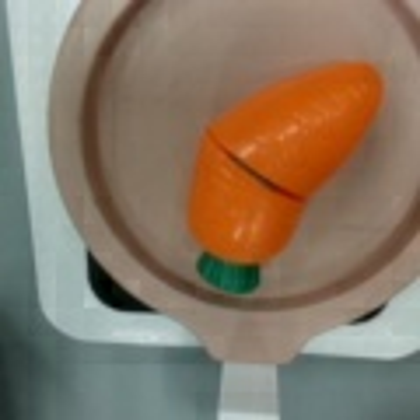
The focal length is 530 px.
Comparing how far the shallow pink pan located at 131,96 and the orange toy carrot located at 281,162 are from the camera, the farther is the shallow pink pan.
